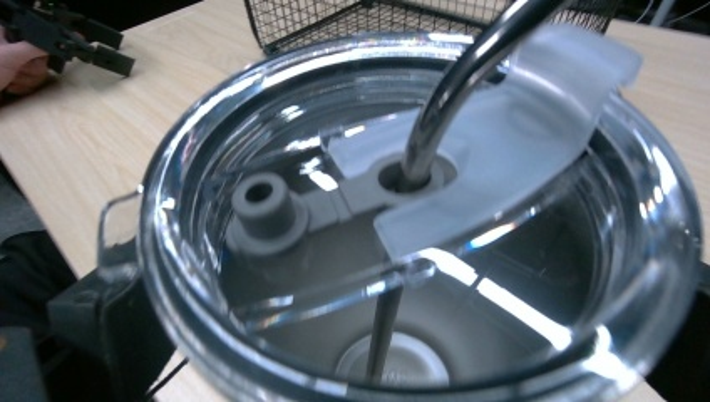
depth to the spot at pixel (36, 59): 404 mm
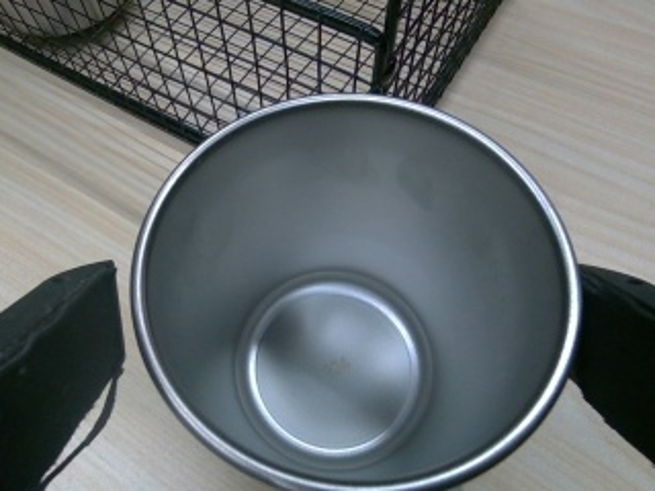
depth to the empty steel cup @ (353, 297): 121 mm
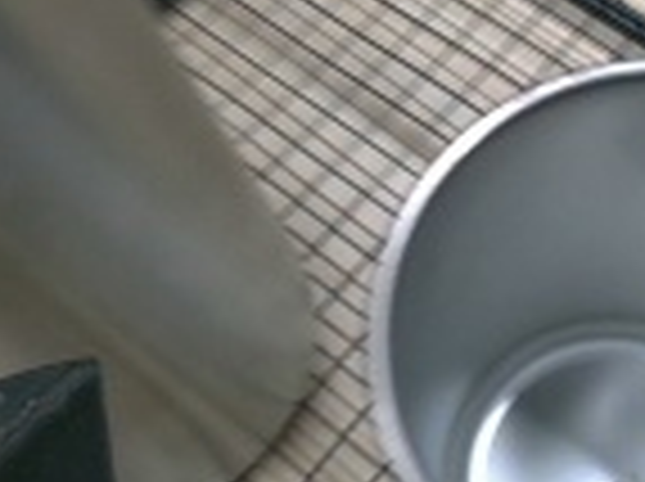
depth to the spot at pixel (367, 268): 258 mm
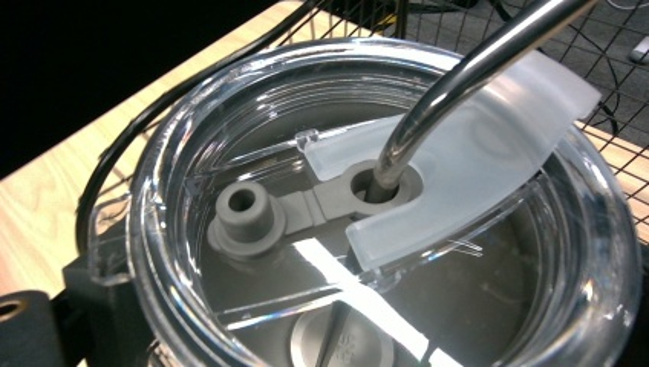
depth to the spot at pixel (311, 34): 394 mm
